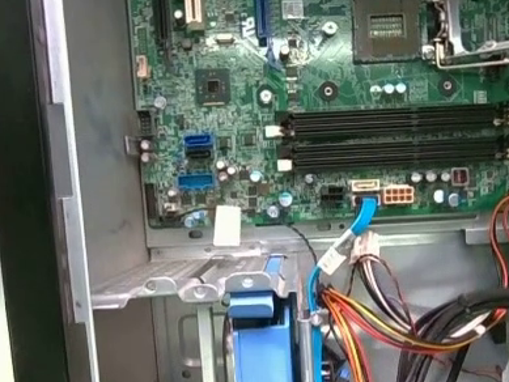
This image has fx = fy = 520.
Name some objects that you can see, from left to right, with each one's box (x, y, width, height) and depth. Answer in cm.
- blue plastic latch: [228, 292, 47, 27], 19.5 cm
- black memory slot: [292, 136, 214, 35], 33.6 cm
- white cable connector: [349, 230, 30, 34], 34.7 cm

